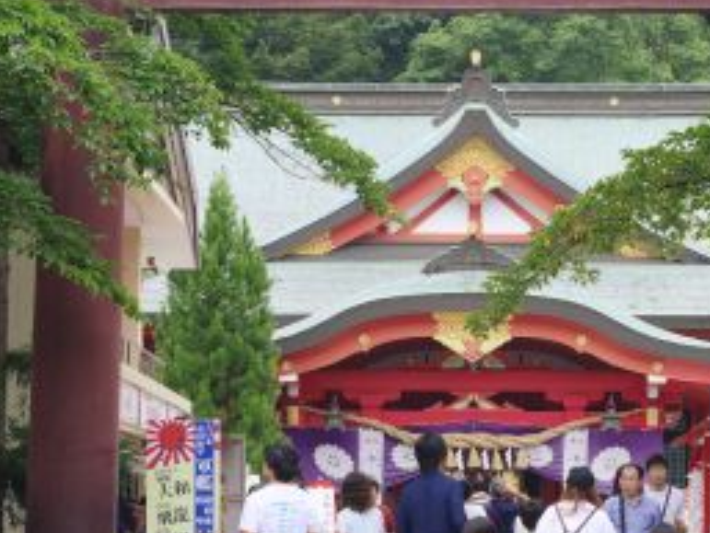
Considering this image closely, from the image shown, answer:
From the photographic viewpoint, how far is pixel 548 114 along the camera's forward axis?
40855mm

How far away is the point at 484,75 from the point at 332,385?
19.5ft

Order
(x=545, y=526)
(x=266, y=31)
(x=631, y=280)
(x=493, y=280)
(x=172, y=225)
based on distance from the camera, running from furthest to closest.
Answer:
(x=266, y=31), (x=631, y=280), (x=172, y=225), (x=493, y=280), (x=545, y=526)

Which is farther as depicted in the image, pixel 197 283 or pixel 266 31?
pixel 266 31

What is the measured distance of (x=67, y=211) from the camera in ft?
52.0

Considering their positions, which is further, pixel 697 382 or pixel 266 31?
pixel 266 31

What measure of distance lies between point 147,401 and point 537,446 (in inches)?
427

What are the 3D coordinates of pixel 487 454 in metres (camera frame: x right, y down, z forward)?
(1.84, 2.61, 31.19)

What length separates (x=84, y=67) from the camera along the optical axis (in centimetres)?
1395

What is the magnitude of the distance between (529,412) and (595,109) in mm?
11254

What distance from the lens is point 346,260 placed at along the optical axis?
33.1 meters

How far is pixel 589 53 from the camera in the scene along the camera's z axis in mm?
50412

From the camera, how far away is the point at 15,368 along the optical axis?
20.3m

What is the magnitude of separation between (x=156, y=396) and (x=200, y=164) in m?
17.0

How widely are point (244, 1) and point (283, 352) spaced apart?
1279 centimetres

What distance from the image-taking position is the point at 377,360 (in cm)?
3088

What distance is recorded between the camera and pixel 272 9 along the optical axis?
15.9 meters

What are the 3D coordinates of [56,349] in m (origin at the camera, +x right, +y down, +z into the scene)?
(-2.09, 0.58, 15.92)

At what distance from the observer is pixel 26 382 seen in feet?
68.7

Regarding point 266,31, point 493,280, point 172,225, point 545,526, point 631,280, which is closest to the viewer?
point 545,526

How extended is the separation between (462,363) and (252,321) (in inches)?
141

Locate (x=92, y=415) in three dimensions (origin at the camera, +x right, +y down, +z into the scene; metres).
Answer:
(-1.84, 1.05, 15.88)

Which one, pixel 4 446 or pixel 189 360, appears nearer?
pixel 4 446
